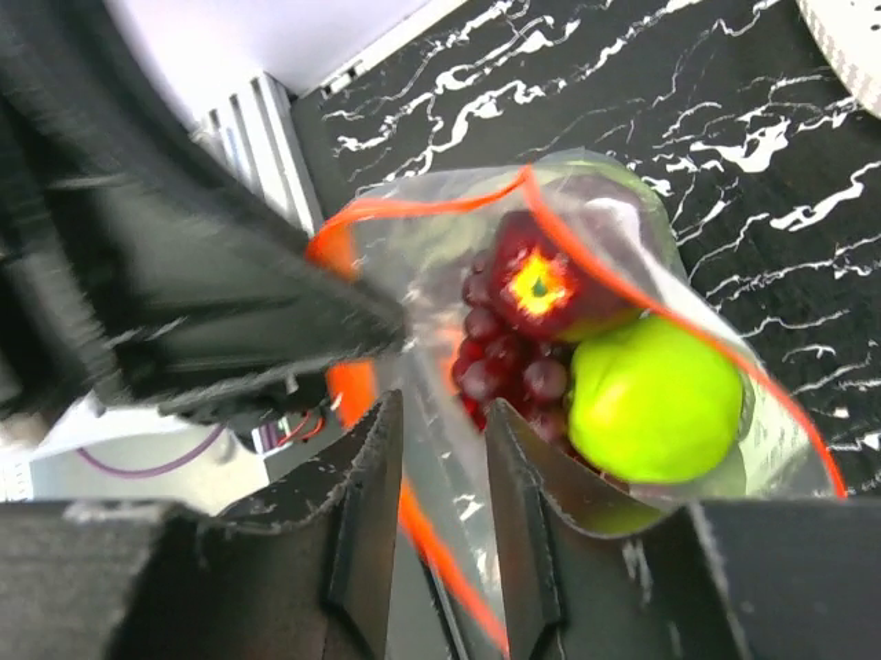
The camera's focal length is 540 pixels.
Input: What is the Euclidean distance from the gripper fingertips to the grapes in cm? Leave out the unit.
Output: 11.9
Input: The dark red apple at <536, 282>, relative to the gripper: left side or right side?
Output: right
Input: How far in front of the end effector tip, along its axis, is the dark red apple at <536, 282> in cm? Leave out the unit.
Output: 7.3
Input: The distance from the gripper fingertips to the green apple at <653, 399> is what in cm? Leave out the unit.
Output: 11.6
